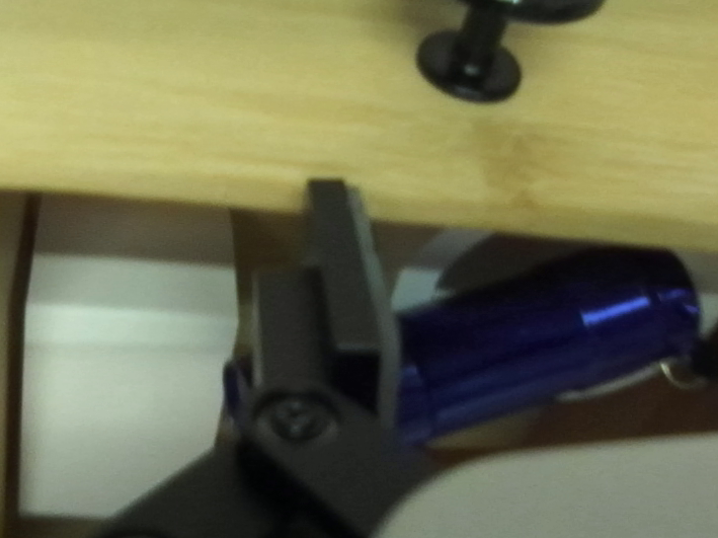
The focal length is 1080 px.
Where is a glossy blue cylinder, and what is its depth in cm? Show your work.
Position in the image: (539, 335)
Endpoints: (519, 277), (558, 396)
Size in the image = √((558 - 519)² + (396 - 277)²) = 125 px
Real size ≈ 2.3 cm
Distance from the camera = focal length · real size / size in the image = 1080 · 2.3 / 125 = 19.9 cm
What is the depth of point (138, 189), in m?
0.151
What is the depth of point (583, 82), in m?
0.179
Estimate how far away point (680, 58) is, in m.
0.189
